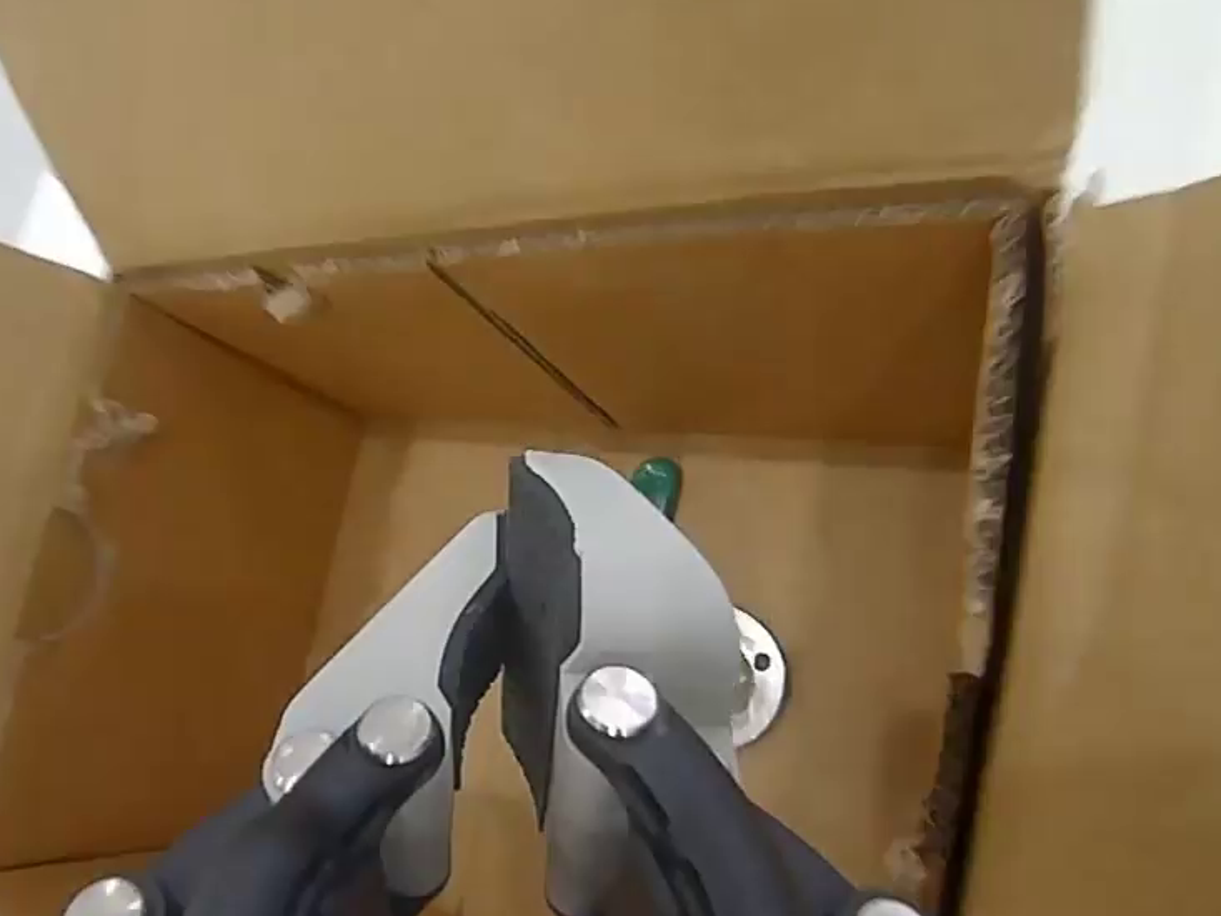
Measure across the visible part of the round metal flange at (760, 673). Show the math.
True size: about 4.1 cm
Endpoints: (758, 737), (762, 624)
Apparent size = sqrt((762 - 758)^2 + (737 - 624)^2) = 113 px
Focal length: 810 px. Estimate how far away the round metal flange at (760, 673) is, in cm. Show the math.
Distance = focal length * true size / apparent size = 810 * 4.1 / 113 = 29.4 cm
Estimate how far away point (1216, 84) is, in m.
0.266
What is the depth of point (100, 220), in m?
0.306
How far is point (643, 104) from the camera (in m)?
0.181
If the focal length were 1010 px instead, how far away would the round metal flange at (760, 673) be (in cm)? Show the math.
Distance = focal length * true size / apparent size = 1010 * 4.1 / 113 = 36.6 cm
